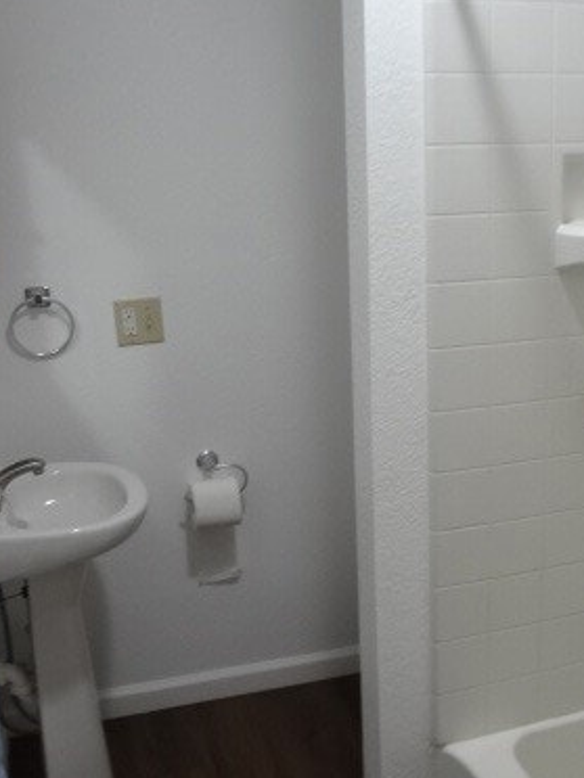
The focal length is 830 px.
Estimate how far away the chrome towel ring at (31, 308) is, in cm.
205.3
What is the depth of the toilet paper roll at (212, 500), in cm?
218.6
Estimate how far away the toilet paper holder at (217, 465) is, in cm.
227.3
